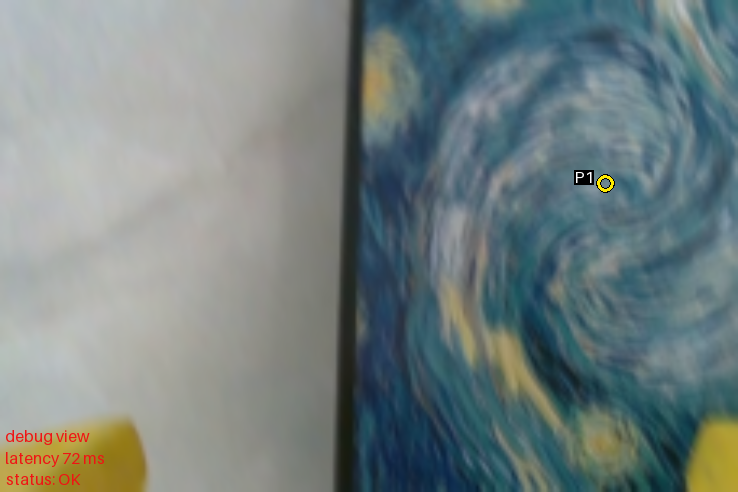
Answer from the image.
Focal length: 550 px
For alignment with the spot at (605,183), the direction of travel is right.
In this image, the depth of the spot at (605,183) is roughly 4.0 inches.
